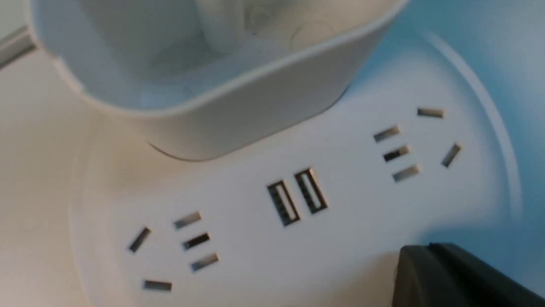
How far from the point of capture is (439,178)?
13.1cm

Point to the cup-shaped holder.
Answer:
(240, 99)

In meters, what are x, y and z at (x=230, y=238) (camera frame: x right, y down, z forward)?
(-0.012, 0.025, 0.128)

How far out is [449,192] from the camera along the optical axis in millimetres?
131

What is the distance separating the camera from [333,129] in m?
0.133

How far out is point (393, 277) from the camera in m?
0.126

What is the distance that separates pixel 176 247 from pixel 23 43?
3.72 inches

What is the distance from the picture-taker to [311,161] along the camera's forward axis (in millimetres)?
131

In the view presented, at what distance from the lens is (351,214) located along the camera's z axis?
12.8 centimetres

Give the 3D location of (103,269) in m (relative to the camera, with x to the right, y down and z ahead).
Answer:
(-0.050, 0.034, 0.128)

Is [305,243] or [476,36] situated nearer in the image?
[305,243]

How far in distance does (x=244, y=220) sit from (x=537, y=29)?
12.2 cm

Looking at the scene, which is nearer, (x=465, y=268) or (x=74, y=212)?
(x=465, y=268)

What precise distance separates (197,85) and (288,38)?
0.035 m

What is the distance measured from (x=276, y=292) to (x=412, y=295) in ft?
0.127

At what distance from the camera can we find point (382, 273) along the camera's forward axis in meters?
0.126

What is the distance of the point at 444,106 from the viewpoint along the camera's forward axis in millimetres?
137
